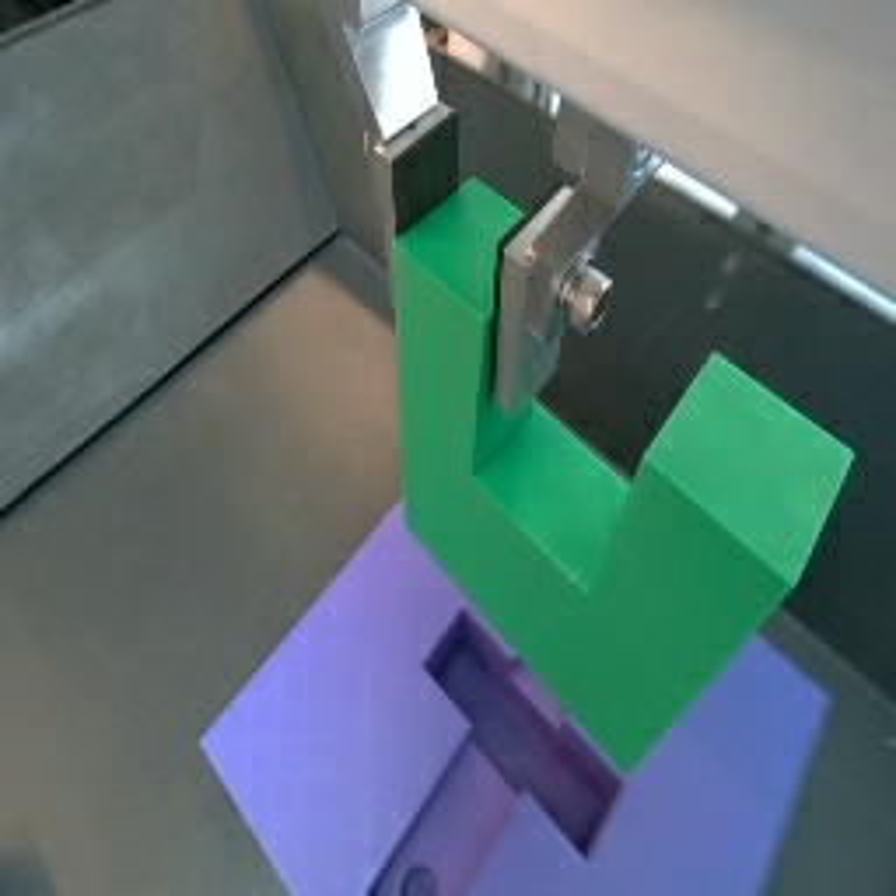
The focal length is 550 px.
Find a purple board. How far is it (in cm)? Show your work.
Location: (390, 743)
Edges: (260, 668), (773, 857)
Size in pixels = sqrt((773 - 260)^2 + (857 - 668)^2) = 547 px
True size ≈ 25.7 cm
Depth = focal length * true size / size in pixels = 550 * 25.7 / 547 = 25.8 cm
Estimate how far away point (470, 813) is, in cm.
27.6
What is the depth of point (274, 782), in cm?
26.4
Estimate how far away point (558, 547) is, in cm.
14.8
